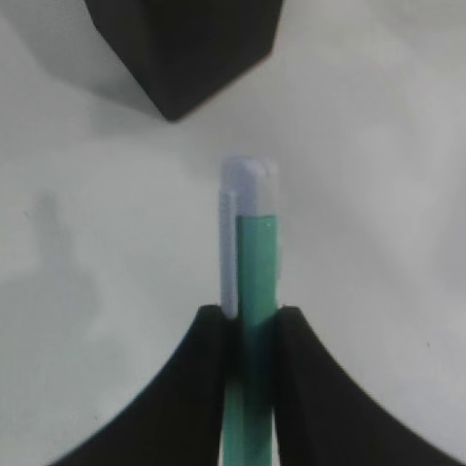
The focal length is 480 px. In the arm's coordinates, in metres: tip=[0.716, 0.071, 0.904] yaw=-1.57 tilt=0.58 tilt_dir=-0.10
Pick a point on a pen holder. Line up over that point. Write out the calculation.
Pen holder: pixel (183, 49)
Where the gripper would land: (250, 343)
Offset right in the image ≈ -0.024 m
Offset up in the image ≈ 0.114 m
Image right, in the arm's axes = (cos(yaw), sin(yaw)) = (cos(-1.57), sin(-1.57)) = (0.001, -1.000)
Image up, in the arm's axes = (-sin(yaw), cos(yaw)) = (1.000, 0.001)
Move = offset right × image right + offset up × image up = -0.024 × (0.001, -1.000) + 0.114 × (1.000, 0.001) = (0.114, 0.024) m
Target = tip + move = (0.716, 0.071) + (0.114, 0.024) = (0.830, 0.095) m
Distance to move = √(0.114² + 0.024²) = 0.116 m
Lined up to begin with (within 0.02 m)? 0.116 ≥ 0.02, so no
